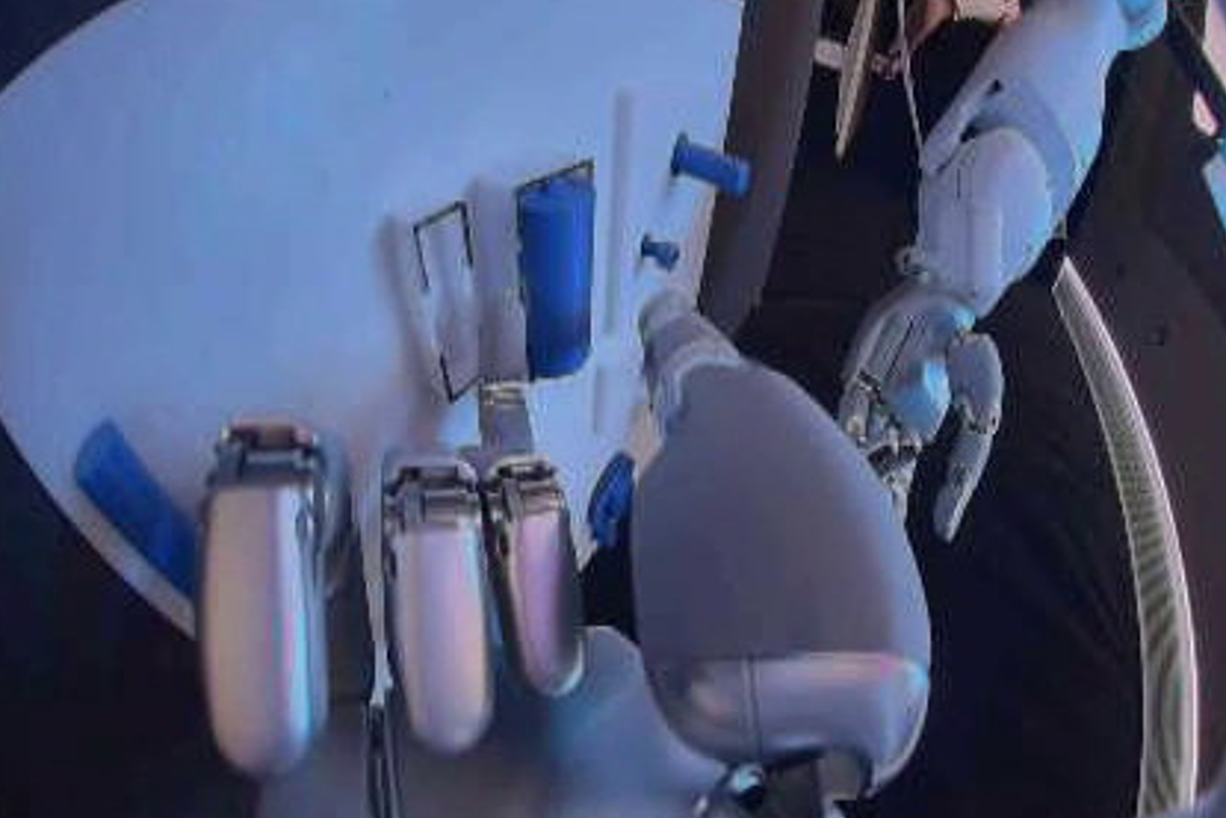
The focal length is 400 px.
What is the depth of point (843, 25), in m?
0.984
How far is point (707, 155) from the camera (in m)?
0.201
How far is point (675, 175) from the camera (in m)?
0.227
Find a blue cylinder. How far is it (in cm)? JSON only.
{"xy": [559, 273], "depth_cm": 13.6}
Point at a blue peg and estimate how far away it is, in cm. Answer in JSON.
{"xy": [710, 166], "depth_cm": 20.1}
